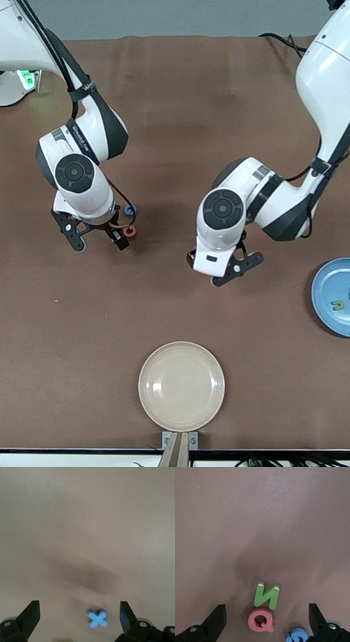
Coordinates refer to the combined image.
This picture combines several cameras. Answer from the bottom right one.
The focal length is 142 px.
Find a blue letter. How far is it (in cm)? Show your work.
Pixel: (297, 636)
Edges: (286, 634), (307, 634)
Size in the image = 307 - 286 = 21 px
True size ≈ 2.9 cm
Distance from the camera = focal length · true size / size in the image = 142 · 2.9 / 21 = 19.6 cm
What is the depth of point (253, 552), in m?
0.178
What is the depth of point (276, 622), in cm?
19.7
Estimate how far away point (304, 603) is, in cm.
19.4
